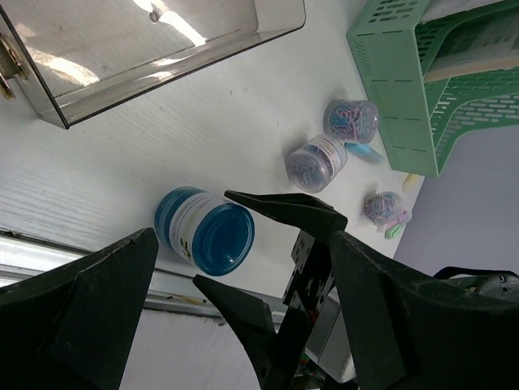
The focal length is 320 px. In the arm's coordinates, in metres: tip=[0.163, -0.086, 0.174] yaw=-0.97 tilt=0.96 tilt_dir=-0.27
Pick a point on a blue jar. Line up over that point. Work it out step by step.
Blue jar: pixel (208, 229)
Spot straight below the gripper: (101, 175)
Offset right in the image ≈ 0.050 m
Offset up in the image ≈ -0.043 m
Image right, in the arm's axes = (cos(yaw), sin(yaw)) = (cos(-0.97), sin(-0.97)) = (0.565, -0.825)
Image up, in the arm's axes = (-sin(yaw), cos(yaw)) = (0.825, 0.565)
Move = offset right × image right + offset up × image up = 0.050 × (0.565, -0.825) + (-0.043) × (0.825, 0.565) = (-0.007, -0.066) m
Target = tip + move = (0.163, -0.086) + (-0.007, -0.066) = (0.156, -0.152) m
Length of the move = √((-0.007)² + (-0.066)²) = 0.066 m
Lined up already (within 0.02 m)? 0.066 ≥ 0.02, so no
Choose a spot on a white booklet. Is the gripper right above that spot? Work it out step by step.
White booklet: pixel (483, 45)
Spot straight below the gripper: (101, 175)
Offset right in the image ≈ 0.434 m
Offset up in the image ≈ 0.118 m
Image right, in the arm's axes = (cos(yaw), sin(yaw)) = (cos(-0.97), sin(-0.97)) = (0.565, -0.825)
Image up, in the arm's axes = (-sin(yaw), cos(yaw)) = (0.825, 0.565)
Move = offset right × image right + offset up × image up = 0.434 × (0.565, -0.825) + 0.118 × (0.825, 0.565) = (0.343, -0.291) m
Target = tip + move = (0.163, -0.086) + (0.343, -0.291) = (0.506, -0.377) m
Length of the move = √(0.343² + (-0.291)²) = 0.450 m
Lined up (within 0.02 m)? 0.450 ≥ 0.02, so no
